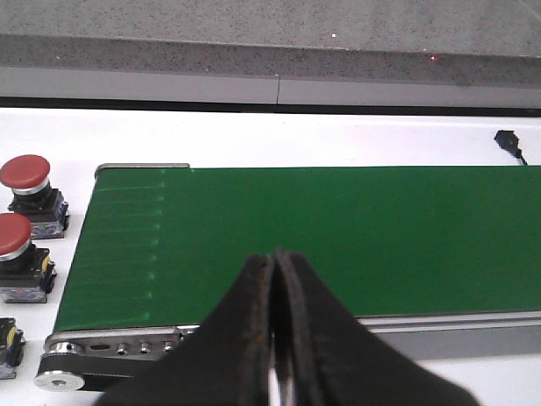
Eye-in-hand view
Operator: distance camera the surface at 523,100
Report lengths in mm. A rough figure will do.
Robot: 592 mm
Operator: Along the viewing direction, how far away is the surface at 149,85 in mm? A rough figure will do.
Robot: 528 mm
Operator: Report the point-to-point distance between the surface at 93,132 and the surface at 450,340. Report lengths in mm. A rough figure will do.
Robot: 431 mm
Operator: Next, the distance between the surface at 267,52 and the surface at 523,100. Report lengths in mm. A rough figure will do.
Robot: 366 mm
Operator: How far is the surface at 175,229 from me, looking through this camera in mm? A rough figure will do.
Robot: 333 mm
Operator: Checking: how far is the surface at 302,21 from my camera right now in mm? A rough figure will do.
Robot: 540 mm
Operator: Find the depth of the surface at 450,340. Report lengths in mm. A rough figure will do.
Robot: 357 mm
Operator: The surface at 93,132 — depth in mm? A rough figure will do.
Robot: 507 mm
